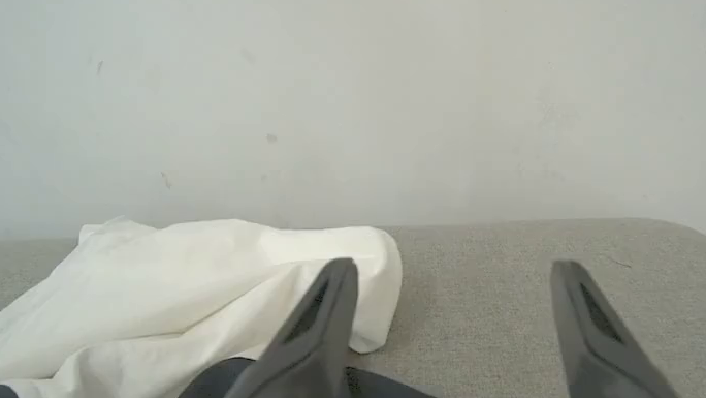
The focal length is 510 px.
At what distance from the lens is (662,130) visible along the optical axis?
0.514 metres

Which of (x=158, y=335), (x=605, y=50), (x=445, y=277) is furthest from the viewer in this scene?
(x=605, y=50)

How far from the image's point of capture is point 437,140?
1.804ft

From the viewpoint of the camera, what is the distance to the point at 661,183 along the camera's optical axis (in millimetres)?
546

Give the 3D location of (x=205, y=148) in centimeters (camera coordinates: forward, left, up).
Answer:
(58.7, 15.4, 5.3)

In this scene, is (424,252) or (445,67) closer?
(424,252)

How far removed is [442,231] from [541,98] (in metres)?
0.184

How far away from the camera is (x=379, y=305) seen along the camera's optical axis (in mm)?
322

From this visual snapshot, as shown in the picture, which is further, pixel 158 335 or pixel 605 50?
pixel 605 50

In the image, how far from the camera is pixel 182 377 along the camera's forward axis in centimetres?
29.0

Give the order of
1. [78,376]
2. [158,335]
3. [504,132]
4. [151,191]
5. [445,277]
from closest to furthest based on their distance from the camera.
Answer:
[78,376], [158,335], [445,277], [504,132], [151,191]

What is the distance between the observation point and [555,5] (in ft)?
1.518

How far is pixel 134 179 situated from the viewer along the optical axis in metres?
0.616

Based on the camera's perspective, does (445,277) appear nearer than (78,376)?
No

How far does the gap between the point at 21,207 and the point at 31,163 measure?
6.4cm

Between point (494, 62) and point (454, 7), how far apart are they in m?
0.067

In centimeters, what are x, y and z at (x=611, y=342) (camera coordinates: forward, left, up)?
(7.7, -4.2, -2.4)

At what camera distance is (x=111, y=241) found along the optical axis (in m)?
0.435

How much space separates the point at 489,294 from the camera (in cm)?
36.6

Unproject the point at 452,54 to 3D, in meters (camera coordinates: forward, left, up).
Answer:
(0.500, -0.098, 0.144)

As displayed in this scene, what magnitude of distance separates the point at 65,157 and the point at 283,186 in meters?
0.229

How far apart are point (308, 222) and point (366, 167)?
104 millimetres

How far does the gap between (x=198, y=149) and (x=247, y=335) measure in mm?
323
